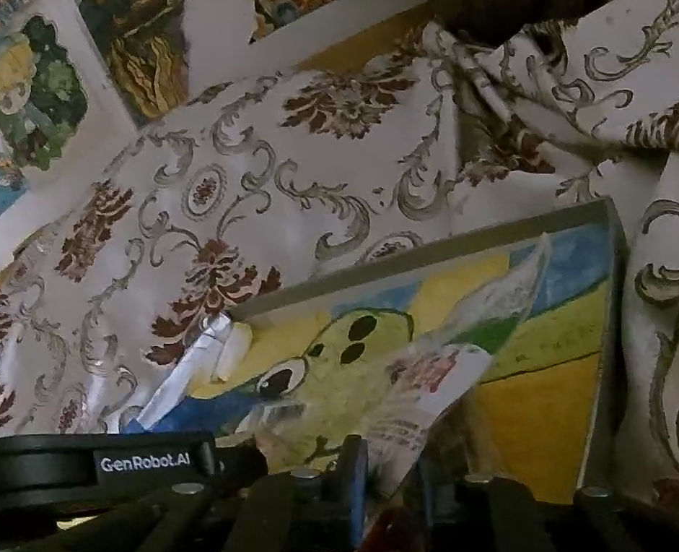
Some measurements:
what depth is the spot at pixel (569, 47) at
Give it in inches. 15.3
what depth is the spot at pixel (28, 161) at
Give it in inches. 42.8
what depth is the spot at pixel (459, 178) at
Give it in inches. 16.5
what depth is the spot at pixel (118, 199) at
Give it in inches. 27.7
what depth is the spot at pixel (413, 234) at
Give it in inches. 17.8
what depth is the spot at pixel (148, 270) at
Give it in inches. 23.8
